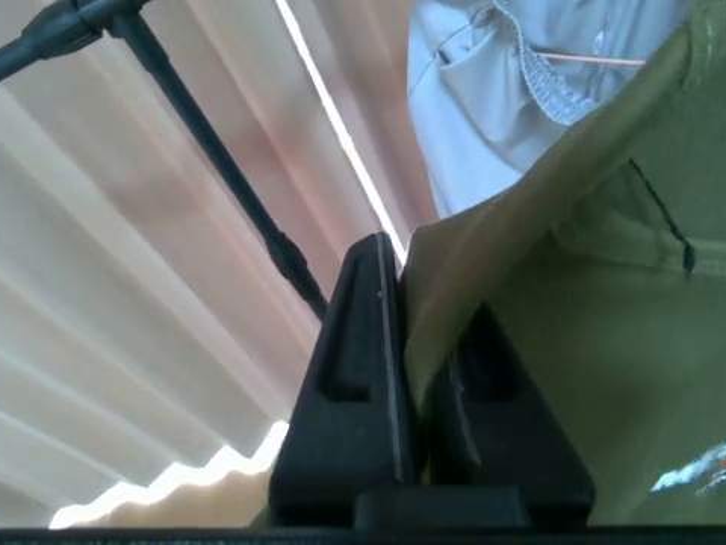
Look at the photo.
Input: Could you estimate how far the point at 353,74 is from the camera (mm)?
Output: Close to 697 millimetres.
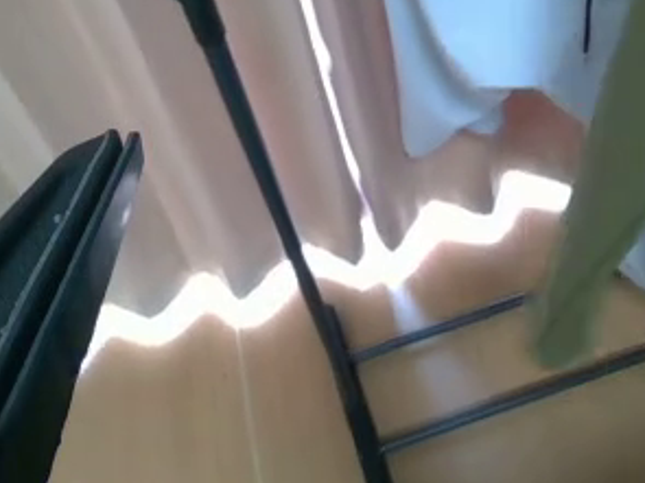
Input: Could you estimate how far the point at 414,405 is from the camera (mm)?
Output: Close to 1151 millimetres.
